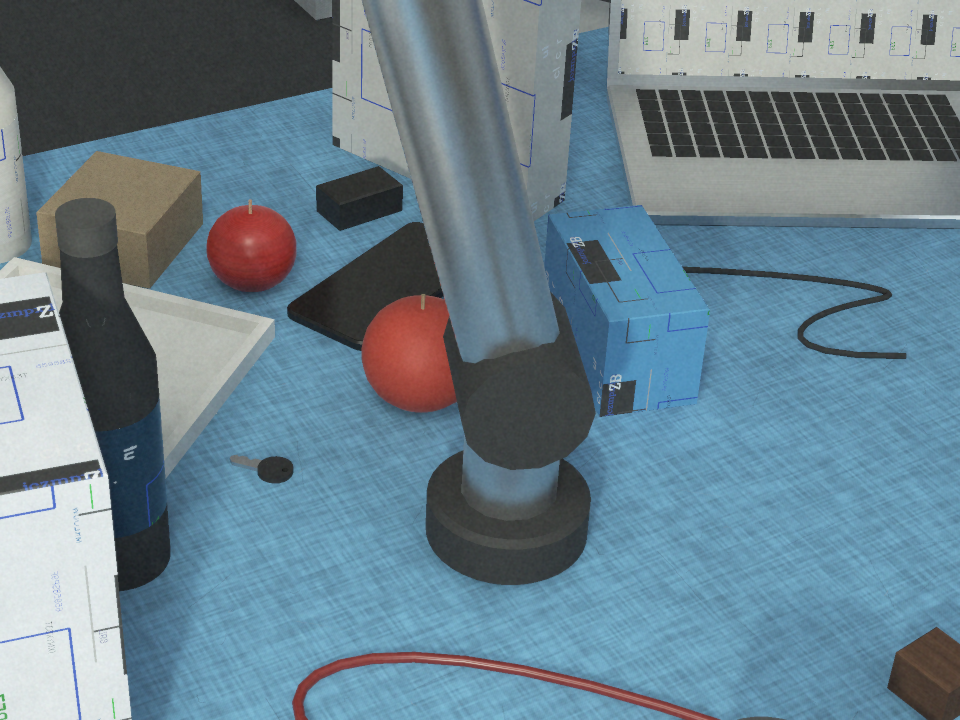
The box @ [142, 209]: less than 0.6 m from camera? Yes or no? No
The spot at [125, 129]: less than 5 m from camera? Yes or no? Yes
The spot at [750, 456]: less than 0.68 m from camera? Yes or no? No
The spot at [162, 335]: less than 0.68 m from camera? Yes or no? No
